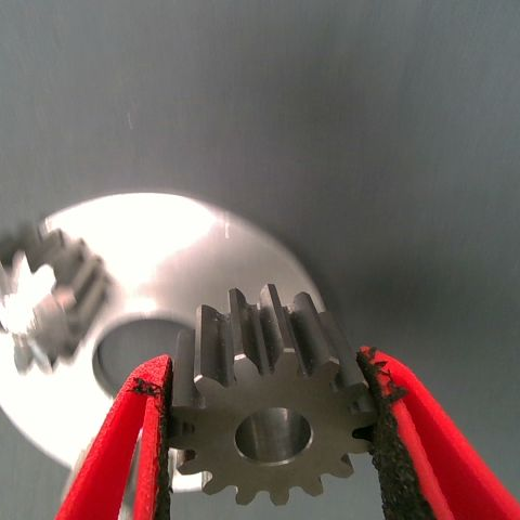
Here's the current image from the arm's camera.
The real width of the small gear located at <272, 401> is roughly 1.5 inches.
